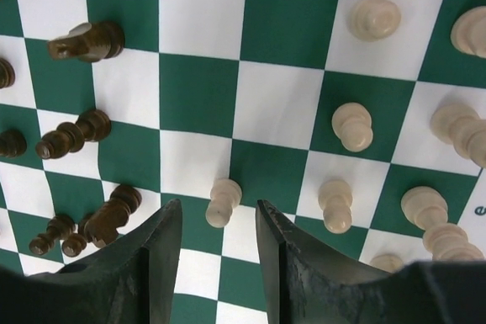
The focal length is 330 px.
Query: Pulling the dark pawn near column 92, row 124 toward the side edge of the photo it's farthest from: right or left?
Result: right
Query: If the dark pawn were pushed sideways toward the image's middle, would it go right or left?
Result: right
